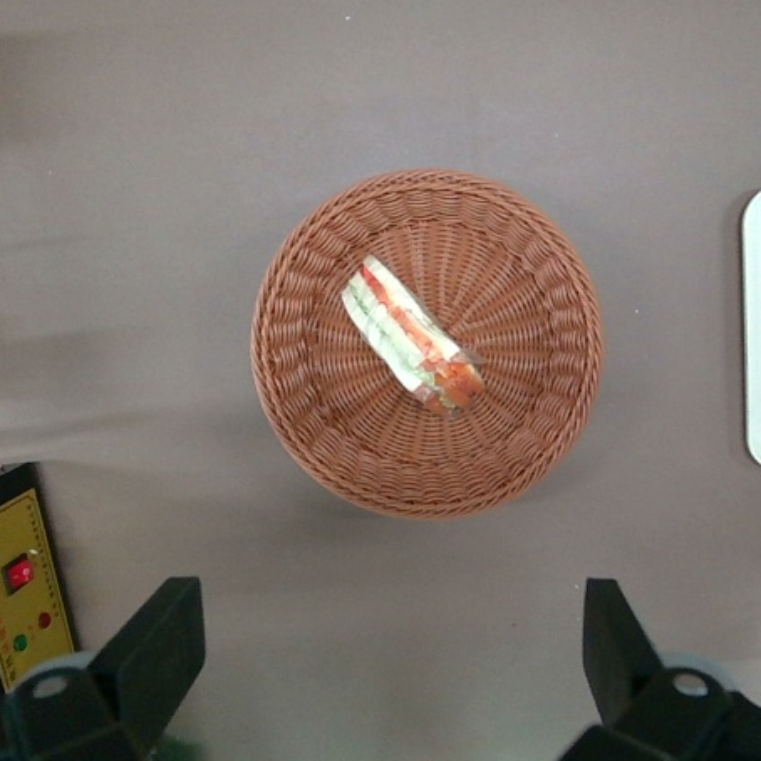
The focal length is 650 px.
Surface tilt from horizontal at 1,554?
89 deg.

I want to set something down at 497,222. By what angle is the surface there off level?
61 deg.

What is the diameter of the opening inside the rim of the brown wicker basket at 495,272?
0.273 m.

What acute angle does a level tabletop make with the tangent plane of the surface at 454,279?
3 deg.

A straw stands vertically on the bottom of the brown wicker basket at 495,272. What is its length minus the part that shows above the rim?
0.046 m.

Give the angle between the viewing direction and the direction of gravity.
11 deg.

